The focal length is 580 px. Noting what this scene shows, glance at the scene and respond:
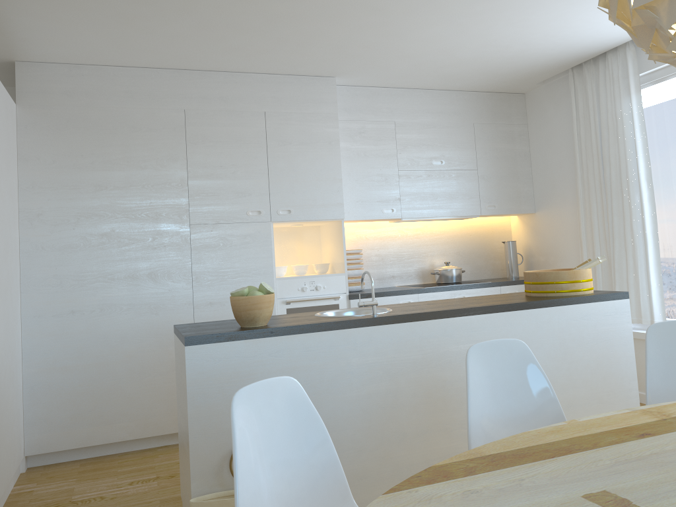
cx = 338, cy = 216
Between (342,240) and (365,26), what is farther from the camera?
(342,240)

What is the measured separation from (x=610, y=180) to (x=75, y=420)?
13.9 feet

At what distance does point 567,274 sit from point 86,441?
10.6 ft

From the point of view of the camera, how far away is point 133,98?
4.18 metres

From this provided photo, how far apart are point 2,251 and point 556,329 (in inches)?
122

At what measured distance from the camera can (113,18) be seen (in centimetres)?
339

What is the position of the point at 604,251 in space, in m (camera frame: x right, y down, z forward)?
(2.11, 0.27, 4.64)

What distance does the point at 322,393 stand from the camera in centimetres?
260

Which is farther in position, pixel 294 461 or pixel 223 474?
pixel 223 474

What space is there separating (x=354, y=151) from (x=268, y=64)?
1.07 m

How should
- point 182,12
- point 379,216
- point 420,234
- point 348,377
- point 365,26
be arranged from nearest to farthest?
point 348,377 → point 182,12 → point 365,26 → point 379,216 → point 420,234

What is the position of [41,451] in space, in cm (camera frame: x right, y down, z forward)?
(-192, 152, 378)

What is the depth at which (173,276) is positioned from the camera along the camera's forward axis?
4161 mm

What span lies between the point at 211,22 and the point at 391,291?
2.45 meters

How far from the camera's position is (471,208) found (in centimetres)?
528

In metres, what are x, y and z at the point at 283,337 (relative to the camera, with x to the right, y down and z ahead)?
(-0.24, 0.53, 2.57)

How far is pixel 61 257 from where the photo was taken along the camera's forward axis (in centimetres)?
393

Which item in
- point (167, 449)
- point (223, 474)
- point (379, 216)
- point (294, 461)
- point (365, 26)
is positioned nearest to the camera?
point (294, 461)

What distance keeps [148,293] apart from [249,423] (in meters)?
2.74

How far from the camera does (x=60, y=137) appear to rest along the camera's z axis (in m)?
3.99

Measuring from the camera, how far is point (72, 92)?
4.05m

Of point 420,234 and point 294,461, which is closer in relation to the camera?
point 294,461

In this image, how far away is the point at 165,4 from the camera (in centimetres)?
325
